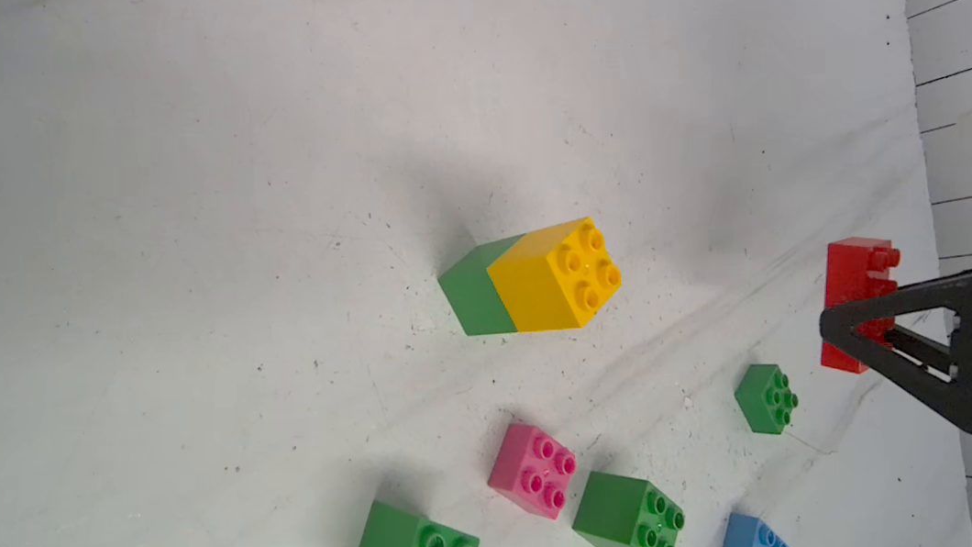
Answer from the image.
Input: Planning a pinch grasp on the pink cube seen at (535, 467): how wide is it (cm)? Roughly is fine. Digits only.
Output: 4
